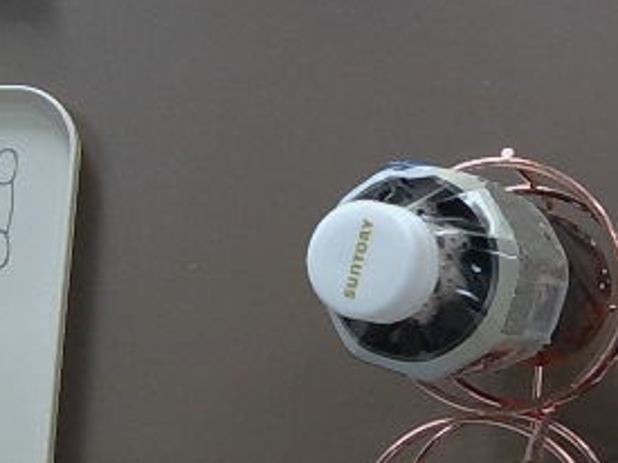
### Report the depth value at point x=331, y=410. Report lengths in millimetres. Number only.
483

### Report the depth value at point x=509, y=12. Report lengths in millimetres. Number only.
494

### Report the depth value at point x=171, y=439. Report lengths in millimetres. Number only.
497

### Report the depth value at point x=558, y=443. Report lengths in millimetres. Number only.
454

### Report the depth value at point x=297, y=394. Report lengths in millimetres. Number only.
488

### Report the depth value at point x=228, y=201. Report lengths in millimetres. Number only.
510

